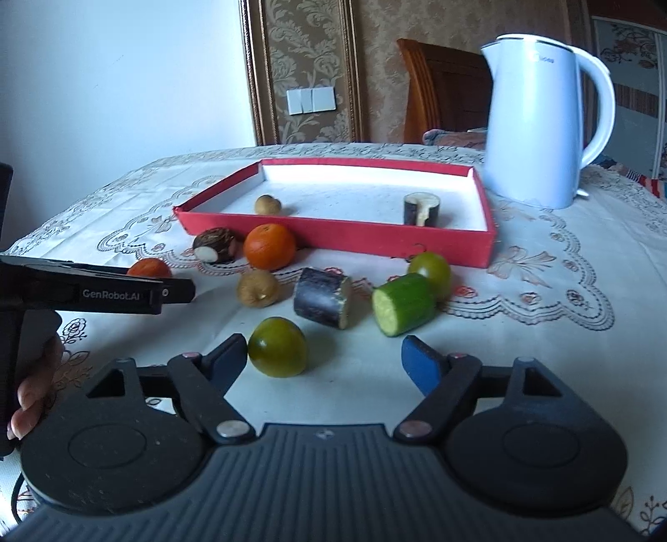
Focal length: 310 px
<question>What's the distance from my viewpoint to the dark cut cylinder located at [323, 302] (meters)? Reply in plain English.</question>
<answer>The dark cut cylinder located at [323, 302] is at a depth of 0.183 meters.</answer>
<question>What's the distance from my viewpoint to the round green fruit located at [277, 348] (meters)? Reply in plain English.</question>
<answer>The round green fruit located at [277, 348] is at a depth of 0.150 meters.</answer>
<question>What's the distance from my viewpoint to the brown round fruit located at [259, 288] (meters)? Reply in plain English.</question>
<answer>The brown round fruit located at [259, 288] is at a depth of 0.210 meters.</answer>
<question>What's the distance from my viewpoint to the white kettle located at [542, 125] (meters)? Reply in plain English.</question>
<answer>The white kettle located at [542, 125] is at a depth of 0.292 meters.</answer>
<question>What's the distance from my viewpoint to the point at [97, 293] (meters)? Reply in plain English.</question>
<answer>The point at [97, 293] is at a depth of 0.135 meters.</answer>
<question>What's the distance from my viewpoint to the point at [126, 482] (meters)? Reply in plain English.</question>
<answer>The point at [126, 482] is at a depth of 0.035 meters.</answer>
